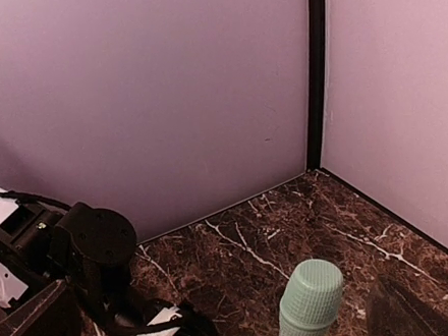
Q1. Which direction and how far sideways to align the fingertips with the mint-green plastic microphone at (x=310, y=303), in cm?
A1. 6.0 centimetres to the right

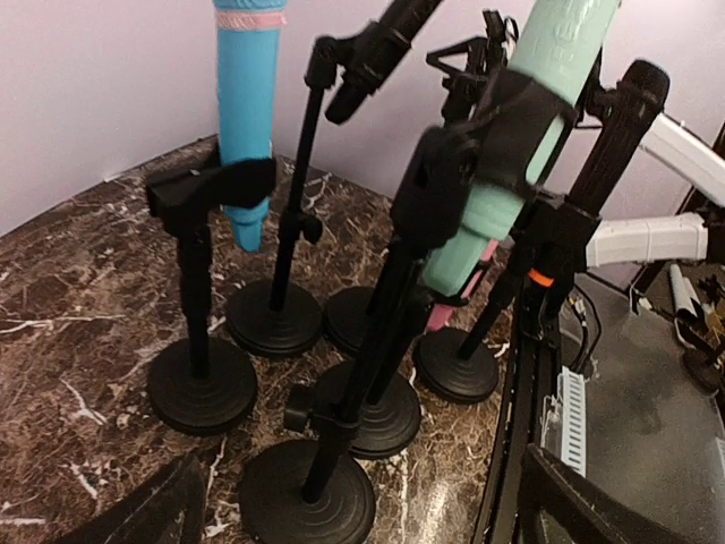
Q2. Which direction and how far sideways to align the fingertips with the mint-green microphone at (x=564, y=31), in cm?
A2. 7.8 centimetres to the right

